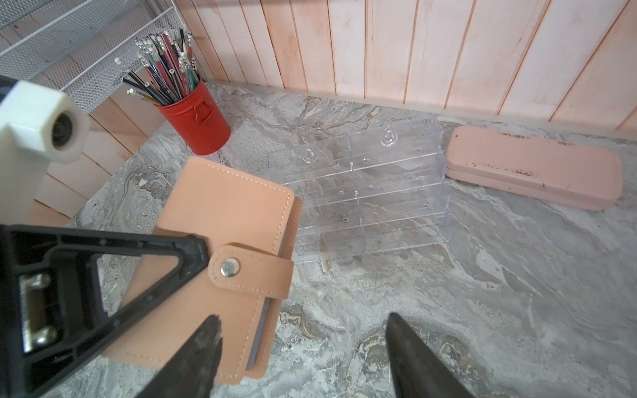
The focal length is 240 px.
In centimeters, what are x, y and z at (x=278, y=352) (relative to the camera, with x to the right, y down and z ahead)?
(-4.7, 16.2, 27.3)

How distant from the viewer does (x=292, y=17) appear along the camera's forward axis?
434mm

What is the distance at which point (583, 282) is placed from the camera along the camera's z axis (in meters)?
0.261

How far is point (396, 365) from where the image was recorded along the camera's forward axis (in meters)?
0.090

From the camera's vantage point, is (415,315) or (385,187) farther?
(385,187)

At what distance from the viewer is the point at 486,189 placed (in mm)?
330

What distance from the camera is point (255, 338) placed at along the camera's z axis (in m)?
0.124

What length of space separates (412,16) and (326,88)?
0.204 metres

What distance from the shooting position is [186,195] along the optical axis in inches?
5.14

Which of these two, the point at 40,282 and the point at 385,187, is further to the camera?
the point at 385,187

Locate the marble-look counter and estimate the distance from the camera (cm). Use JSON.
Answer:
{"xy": [495, 295], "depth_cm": 26.8}

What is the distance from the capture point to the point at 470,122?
0.390m

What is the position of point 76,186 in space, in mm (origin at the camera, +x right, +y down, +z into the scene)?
(-511, -24, 472)

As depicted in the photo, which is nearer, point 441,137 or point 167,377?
point 167,377

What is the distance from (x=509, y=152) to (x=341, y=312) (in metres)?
0.280

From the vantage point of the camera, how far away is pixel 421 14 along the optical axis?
0.353 meters

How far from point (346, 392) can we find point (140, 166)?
21.44 inches

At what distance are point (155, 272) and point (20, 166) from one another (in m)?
0.080
